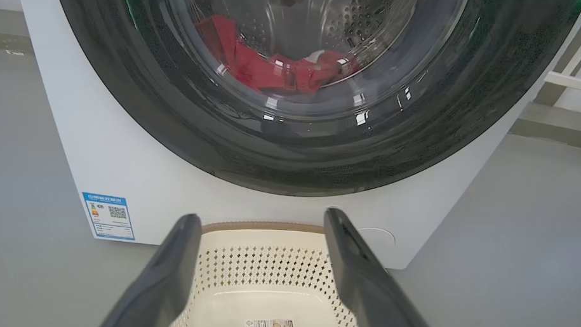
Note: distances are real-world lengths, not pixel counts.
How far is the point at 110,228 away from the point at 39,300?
135 millimetres

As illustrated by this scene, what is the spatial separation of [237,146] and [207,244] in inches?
6.65

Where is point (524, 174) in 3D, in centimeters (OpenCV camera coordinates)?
(71.6, 3.4, 98.1)

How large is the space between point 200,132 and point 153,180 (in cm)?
13.1

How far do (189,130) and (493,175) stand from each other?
36.43 inches

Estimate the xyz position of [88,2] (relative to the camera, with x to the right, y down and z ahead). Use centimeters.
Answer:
(-17.8, -14.2, 25.8)

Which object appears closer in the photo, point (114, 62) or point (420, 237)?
point (114, 62)

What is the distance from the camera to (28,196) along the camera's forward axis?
55.0 centimetres

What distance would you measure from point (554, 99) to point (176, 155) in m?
1.639

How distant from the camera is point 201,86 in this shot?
1.124 ft

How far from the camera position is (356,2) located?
0.357 meters

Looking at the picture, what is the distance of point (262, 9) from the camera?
1.183 ft

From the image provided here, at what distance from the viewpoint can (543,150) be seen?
1.149 metres

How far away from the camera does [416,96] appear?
1.151 ft

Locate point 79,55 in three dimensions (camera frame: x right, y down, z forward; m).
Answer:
(-0.222, -0.113, 0.307)

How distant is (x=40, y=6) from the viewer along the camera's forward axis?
0.903 feet

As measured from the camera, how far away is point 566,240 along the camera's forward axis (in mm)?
769

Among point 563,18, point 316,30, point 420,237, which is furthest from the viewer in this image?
point 420,237

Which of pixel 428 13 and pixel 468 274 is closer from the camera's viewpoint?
pixel 428 13

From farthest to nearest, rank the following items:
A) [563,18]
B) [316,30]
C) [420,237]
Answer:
[420,237] > [316,30] > [563,18]

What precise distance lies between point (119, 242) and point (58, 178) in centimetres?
21.9

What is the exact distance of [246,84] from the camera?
0.383 m
